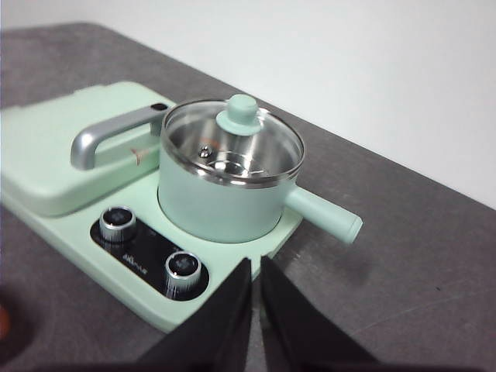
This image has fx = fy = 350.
If a gripper carried one of them right in front of its camera, which would leave less of the scene visible, the mint-green knob or the lid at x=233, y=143?
the lid

Suppose the mint-green knob exactly fills one box and the lid exactly fills another. Which box holds the lid, the smaller box or the bigger box?
the bigger box

